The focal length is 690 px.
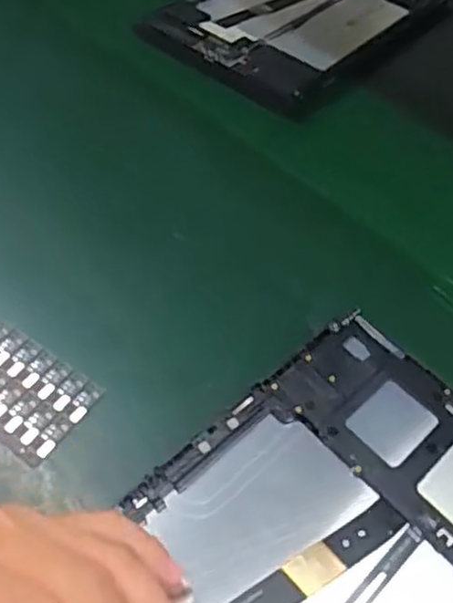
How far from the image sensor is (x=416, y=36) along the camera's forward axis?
549 millimetres

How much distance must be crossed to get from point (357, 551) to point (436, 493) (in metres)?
0.04

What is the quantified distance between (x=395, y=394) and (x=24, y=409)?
16.7 cm

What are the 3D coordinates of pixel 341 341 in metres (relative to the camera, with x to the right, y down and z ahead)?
(0.053, 0.018, 0.320)

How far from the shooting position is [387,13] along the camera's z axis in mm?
517

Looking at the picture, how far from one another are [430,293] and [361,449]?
11.2 centimetres

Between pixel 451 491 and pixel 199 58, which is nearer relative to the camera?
pixel 451 491

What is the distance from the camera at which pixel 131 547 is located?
245mm

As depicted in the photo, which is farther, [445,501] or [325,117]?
[325,117]

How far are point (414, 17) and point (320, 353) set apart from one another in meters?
0.35

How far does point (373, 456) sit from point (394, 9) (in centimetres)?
37.8

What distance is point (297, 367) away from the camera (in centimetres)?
31.1

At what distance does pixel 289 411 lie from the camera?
298 mm

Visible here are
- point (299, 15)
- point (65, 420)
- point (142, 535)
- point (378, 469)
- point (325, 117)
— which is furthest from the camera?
point (299, 15)

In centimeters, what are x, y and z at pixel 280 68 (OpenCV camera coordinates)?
(3.8, -16.2, 46.6)

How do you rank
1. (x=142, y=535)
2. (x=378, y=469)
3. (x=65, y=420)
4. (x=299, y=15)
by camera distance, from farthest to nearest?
(x=299, y=15) > (x=65, y=420) > (x=378, y=469) > (x=142, y=535)

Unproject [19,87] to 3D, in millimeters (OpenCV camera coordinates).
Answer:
(-196, -203, 647)

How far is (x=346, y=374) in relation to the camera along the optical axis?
1.017 feet

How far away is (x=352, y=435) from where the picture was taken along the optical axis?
293 millimetres

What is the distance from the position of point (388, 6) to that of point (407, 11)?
0.052 ft

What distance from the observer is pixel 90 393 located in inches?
13.09

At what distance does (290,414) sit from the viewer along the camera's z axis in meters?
0.30

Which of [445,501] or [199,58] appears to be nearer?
[445,501]
